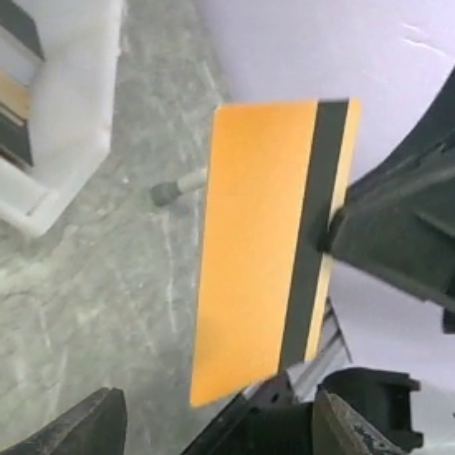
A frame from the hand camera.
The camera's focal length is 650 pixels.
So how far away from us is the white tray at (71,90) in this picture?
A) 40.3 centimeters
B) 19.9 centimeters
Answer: A
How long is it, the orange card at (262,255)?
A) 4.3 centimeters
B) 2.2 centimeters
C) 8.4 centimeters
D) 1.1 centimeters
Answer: C
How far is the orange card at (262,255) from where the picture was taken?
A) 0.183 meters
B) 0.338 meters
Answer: A
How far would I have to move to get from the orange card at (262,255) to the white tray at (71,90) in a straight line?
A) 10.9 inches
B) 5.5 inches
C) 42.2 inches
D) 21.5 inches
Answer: A
